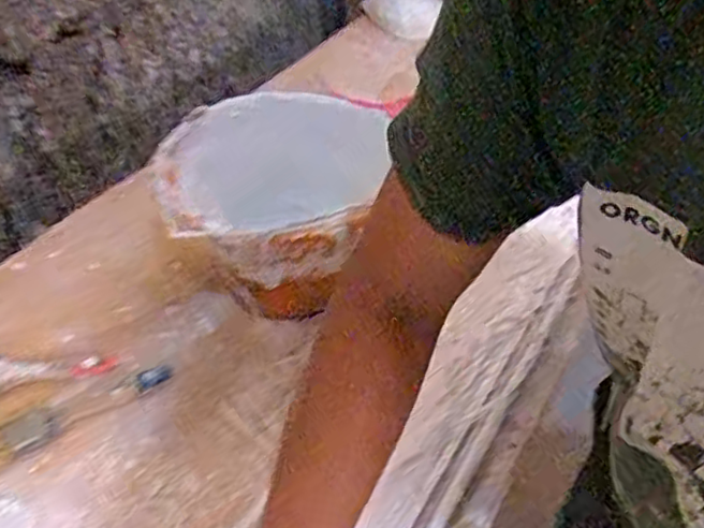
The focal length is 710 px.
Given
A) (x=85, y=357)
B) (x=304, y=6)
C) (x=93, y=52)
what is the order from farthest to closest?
1. (x=304, y=6)
2. (x=93, y=52)
3. (x=85, y=357)

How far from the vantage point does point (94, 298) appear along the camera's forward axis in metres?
0.788

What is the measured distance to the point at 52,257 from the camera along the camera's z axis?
83.5 centimetres

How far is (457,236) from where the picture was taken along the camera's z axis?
0.392m

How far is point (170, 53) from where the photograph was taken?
155.3 centimetres

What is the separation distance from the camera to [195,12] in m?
1.560

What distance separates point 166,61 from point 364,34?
56.6 cm

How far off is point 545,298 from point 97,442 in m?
0.464

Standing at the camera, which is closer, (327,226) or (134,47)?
(327,226)

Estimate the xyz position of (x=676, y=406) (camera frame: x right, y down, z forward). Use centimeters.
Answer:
(15.6, 6.8, 33.8)

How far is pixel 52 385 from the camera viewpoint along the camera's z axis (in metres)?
0.699

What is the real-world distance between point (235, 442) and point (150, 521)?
100 mm

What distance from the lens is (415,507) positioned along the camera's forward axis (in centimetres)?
57.1

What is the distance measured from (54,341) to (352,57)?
2.152 ft

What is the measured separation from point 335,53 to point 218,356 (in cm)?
62.7

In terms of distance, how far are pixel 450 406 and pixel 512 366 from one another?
3.26 inches

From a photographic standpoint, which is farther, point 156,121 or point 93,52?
point 156,121

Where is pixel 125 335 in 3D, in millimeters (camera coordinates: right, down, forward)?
(-241, 76, 758)

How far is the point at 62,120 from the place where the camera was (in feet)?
4.603

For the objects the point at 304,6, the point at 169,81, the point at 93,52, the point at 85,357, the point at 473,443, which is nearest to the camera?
the point at 473,443

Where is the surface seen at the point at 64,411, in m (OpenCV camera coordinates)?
(-0.273, 0.141, 0.680)

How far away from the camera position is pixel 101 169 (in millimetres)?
1548
